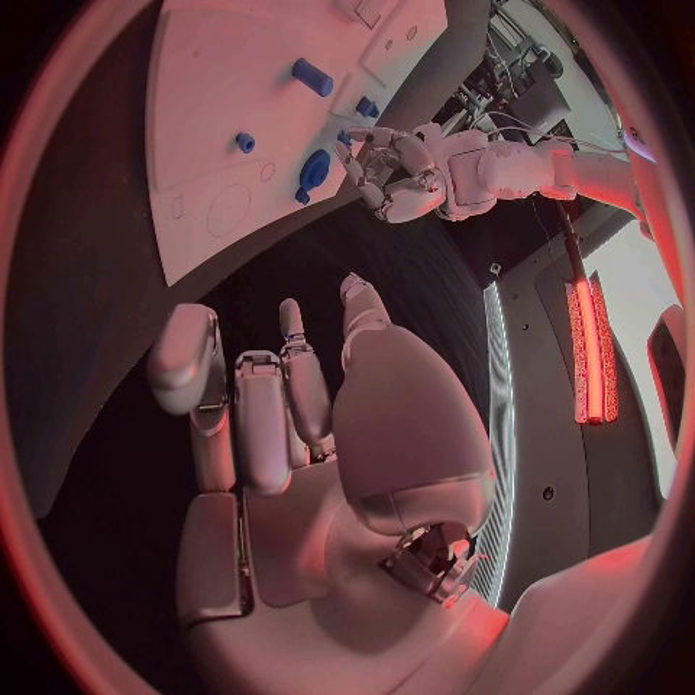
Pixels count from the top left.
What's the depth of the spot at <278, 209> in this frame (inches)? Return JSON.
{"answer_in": 11.0}
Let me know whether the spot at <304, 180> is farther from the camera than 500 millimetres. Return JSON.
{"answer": false}
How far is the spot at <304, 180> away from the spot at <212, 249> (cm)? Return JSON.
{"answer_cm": 16.0}
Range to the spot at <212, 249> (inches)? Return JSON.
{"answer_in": 8.3}
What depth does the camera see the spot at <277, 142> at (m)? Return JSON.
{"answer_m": 0.170}
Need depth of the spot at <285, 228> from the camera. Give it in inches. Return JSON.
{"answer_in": 14.0}
